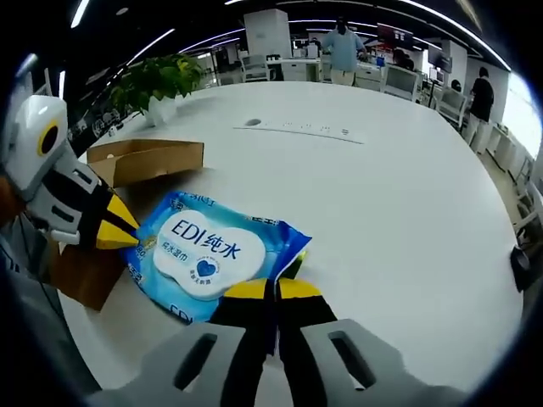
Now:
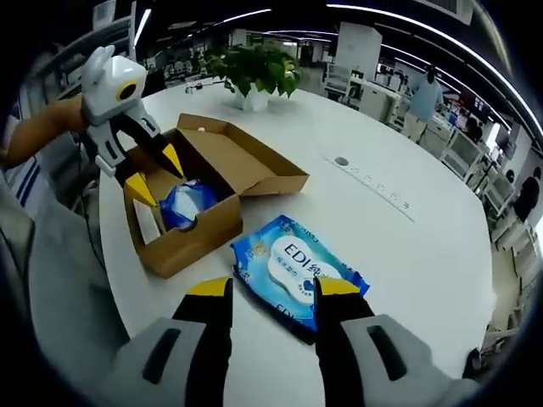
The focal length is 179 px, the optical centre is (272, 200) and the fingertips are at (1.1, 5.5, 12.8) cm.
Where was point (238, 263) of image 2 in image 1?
[128, 265]
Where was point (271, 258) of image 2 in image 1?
[156, 246]
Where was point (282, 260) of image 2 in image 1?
[169, 244]
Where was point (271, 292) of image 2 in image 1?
[162, 291]
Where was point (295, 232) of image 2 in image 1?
[188, 205]
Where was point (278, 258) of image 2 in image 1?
[164, 243]
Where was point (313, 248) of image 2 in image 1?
[210, 214]
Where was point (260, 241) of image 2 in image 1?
[150, 231]
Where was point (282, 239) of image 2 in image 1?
[171, 219]
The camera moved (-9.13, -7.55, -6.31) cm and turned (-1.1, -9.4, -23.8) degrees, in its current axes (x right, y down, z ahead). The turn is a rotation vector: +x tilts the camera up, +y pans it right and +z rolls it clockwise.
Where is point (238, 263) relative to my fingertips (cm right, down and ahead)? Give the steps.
In image 1: (128, 265)
Lens distortion: too large to triangulate
Depth: about 21.3 cm
Right of the camera: about -4.2 cm
Down from the camera: about 7.9 cm
From the fingertips = (right, down, depth) - fingertips = (-4.2, 7.9, 21.3) - (1.1, 5.5, 12.8) = (-5.3, 2.4, 8.5) cm
If I closed now, would that point be between the fingertips? no
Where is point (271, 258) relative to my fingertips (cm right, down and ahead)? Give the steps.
In image 1: (156, 246)
Lens distortion: too large to triangulate
Depth: about 22.1 cm
Right of the camera: about -0.2 cm
Down from the camera: about 7.4 cm
From the fingertips = (right, down, depth) - fingertips = (-0.2, 7.4, 22.1) - (1.1, 5.5, 12.8) = (-1.3, 1.9, 9.3) cm
If I closed now, would that point be between the fingertips? no
